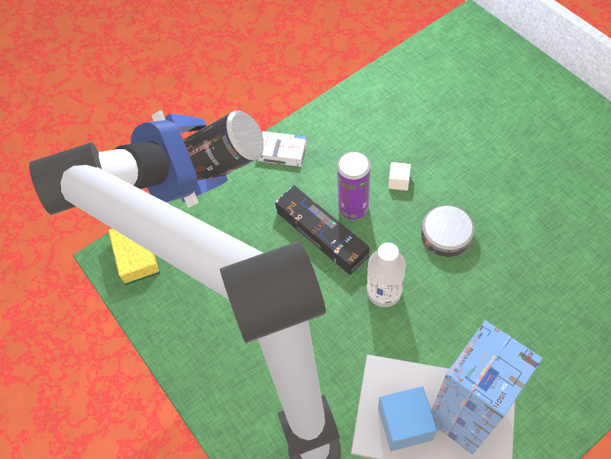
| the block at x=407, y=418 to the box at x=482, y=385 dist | 157 mm |
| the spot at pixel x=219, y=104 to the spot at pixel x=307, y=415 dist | 1664 mm |
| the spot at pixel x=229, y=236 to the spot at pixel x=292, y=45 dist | 1925 mm |
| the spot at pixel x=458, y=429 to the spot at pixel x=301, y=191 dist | 503 mm |
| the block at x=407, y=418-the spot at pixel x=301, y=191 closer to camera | The block at x=407, y=418 |
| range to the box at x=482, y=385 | 657 mm |
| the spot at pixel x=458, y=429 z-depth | 776 mm |
